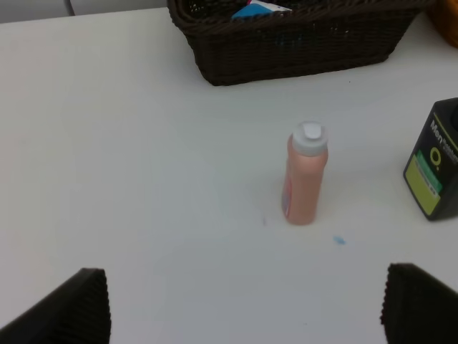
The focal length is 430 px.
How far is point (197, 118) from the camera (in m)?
0.513
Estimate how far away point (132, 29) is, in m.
0.615
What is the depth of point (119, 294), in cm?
38.7
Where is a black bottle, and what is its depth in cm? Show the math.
Pixel: (431, 168)
Opposite edges: (430, 112), (430, 220)
Size in pixels = 220 - 112 = 108 px
Actual size ~ 10.4 cm
Depth = focal length * actual size / size in pixels = 430 * 10.4 / 108 = 41.4 cm
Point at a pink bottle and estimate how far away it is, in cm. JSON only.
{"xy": [308, 142], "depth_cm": 34.2}
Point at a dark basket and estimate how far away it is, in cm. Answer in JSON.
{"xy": [323, 36], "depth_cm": 49.7}
